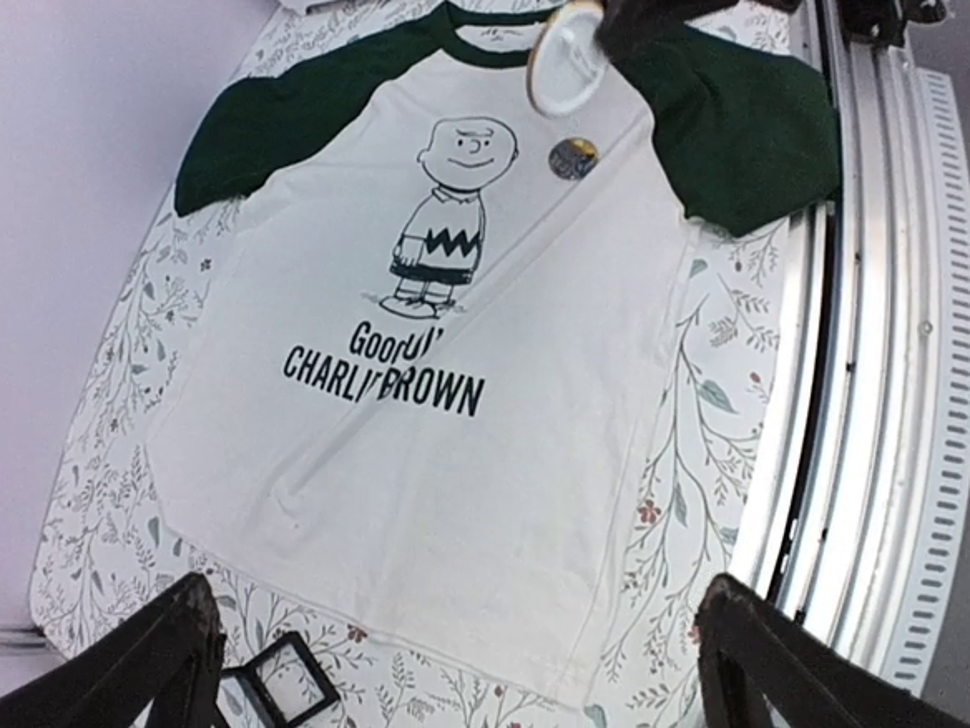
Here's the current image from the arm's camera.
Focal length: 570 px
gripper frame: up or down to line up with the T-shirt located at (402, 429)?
Go down.
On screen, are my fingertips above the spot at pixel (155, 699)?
Yes.
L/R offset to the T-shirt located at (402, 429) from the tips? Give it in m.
0.043 meters left.
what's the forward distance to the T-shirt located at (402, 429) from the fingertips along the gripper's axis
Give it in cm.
30.1 centimeters or so.
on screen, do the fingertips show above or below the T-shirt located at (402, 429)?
In the image, the fingertips are below the T-shirt located at (402, 429).
